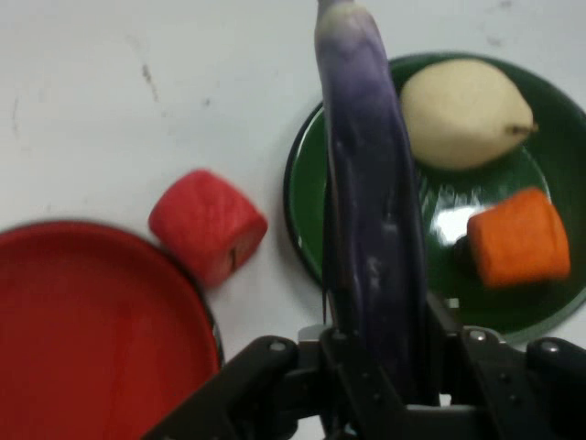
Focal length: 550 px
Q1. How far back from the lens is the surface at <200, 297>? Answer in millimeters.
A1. The depth is 357 millimeters.

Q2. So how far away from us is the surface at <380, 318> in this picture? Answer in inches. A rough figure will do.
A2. Looks like 6 inches.

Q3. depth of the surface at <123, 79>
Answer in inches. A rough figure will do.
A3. Close to 18 inches.

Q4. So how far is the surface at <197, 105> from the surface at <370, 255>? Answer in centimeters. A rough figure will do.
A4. That's roughly 32 centimeters.

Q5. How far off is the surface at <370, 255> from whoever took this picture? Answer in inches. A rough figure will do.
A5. The depth is 6 inches.

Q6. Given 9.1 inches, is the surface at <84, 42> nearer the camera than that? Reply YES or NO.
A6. NO

